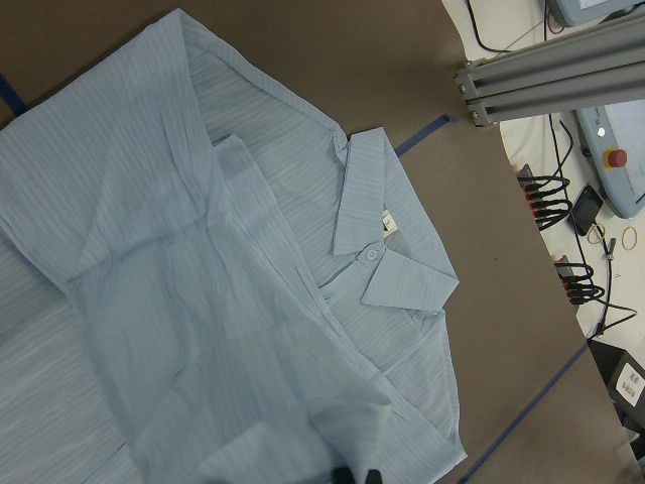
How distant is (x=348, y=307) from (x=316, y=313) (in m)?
0.037

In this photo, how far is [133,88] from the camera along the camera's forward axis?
1.237 feet

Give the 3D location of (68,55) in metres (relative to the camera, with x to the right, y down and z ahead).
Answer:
(-0.194, -0.144, 0.355)

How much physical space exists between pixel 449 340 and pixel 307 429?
0.377 m

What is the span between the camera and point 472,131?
53.5 cm

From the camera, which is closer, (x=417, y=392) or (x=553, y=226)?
(x=417, y=392)

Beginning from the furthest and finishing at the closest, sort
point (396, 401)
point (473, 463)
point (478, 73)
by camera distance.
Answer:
1. point (473, 463)
2. point (396, 401)
3. point (478, 73)

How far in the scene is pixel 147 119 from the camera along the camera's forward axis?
0.384 metres

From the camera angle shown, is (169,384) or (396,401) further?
(396,401)

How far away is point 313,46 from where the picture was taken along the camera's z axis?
1.449ft

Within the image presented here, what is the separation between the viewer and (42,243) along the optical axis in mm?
357

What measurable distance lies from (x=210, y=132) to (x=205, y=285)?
133 mm

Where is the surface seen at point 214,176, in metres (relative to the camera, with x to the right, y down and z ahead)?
(-0.096, -0.060, 0.412)

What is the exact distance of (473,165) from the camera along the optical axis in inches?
21.35

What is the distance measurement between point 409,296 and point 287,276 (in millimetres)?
146

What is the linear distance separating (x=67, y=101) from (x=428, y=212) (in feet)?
1.187

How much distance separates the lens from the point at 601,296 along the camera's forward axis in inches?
32.77

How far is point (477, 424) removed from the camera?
59.3 centimetres

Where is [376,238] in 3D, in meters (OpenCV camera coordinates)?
(0.056, -0.007, 0.495)

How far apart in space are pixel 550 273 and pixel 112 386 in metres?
0.539

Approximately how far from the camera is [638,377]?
773mm

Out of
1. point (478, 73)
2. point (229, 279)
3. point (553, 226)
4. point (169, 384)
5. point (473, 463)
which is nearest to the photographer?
point (169, 384)
